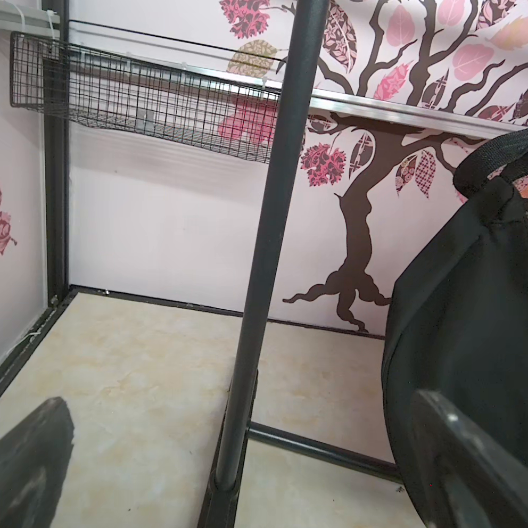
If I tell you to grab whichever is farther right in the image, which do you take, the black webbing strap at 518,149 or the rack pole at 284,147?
the black webbing strap
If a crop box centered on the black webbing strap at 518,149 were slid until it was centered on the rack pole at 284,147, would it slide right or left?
left
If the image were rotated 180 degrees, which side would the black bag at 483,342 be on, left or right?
left
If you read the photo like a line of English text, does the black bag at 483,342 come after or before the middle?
after
